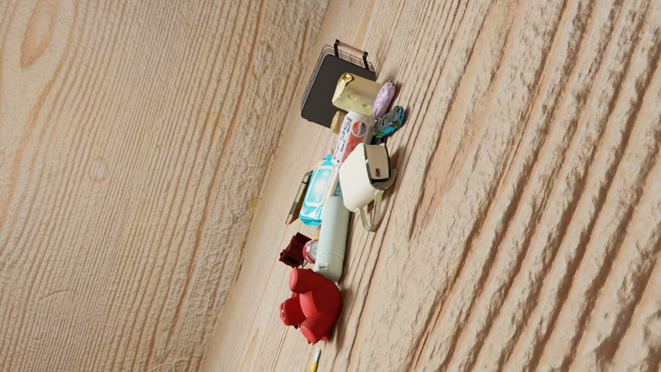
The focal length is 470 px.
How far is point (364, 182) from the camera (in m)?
0.965
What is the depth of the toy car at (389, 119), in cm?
104.8
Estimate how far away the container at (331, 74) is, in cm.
142.3
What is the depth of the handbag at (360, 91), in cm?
123.2
